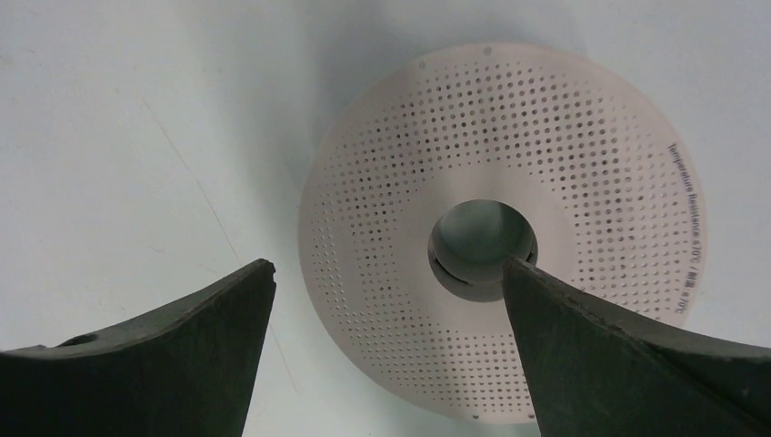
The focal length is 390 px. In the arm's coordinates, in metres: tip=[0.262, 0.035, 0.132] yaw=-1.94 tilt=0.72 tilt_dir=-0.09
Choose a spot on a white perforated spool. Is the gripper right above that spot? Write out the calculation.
White perforated spool: pixel (506, 123)
Where the gripper would land: (412, 233)
Offset right in the image ≈ 0.044 m
Offset up in the image ≈ 0.055 m
Image right, in the arm's axes = (cos(yaw), sin(yaw)) = (cos(-1.94), sin(-1.94)) = (-0.361, -0.933)
Image up, in the arm's axes = (-sin(yaw), cos(yaw)) = (0.933, -0.361)
Move = offset right × image right + offset up × image up = 0.044 × (-0.361, -0.933) + 0.055 × (0.933, -0.361) = (0.035, -0.061) m
New position = tip + move = (0.262, 0.035) + (0.035, -0.061) = (0.297, -0.026) m
Distance to move = √(0.035² + (-0.061)²) = 0.070 m
Lined up (within 0.02 m)? 0.070 ≥ 0.02, so no
